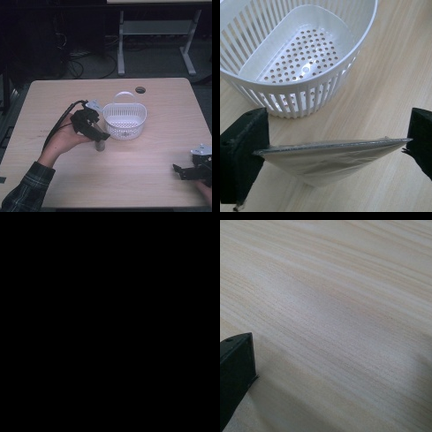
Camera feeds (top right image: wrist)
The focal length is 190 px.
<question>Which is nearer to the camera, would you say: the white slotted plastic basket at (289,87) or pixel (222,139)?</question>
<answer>Pixel (222,139)</answer>
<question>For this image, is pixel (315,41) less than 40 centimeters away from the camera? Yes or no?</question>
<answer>Yes</answer>
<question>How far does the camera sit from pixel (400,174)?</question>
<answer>21.1 centimeters</answer>
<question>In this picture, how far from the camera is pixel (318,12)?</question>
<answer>25.1 centimeters</answer>
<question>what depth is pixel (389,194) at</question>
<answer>20.3 centimeters</answer>
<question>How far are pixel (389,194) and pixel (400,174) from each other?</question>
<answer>2.5 centimeters</answer>
